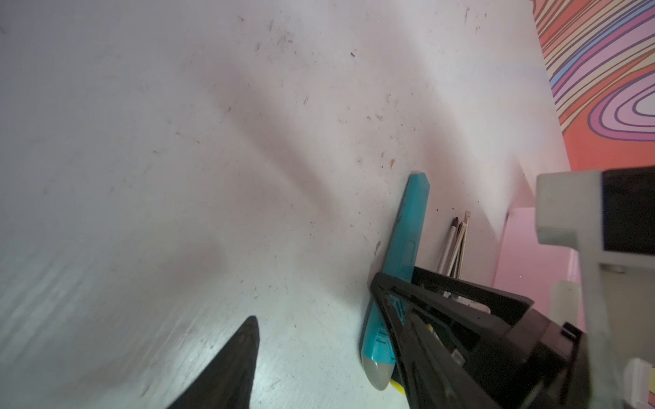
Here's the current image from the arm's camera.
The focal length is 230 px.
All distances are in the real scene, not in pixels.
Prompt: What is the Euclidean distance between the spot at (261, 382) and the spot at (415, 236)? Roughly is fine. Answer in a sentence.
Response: The segment joining the spot at (261, 382) and the spot at (415, 236) has a length of 0.14 meters.

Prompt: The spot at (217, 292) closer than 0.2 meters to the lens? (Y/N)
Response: Y.

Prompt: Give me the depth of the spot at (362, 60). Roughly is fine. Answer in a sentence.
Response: Measured from the camera, the spot at (362, 60) is 0.17 meters away.

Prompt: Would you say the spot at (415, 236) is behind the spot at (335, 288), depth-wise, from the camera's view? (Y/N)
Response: Y.

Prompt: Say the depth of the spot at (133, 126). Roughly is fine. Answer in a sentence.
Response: The camera is separated from the spot at (133, 126) by 0.10 meters.

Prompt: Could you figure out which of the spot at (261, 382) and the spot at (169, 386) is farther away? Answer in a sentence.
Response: Between the spot at (169, 386) and the spot at (261, 382), the one that lies farther from the camera is the spot at (261, 382).

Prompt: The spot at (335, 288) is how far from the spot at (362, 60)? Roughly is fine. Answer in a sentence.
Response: The 3D distance between the spot at (362, 60) and the spot at (335, 288) comes to 0.15 meters.

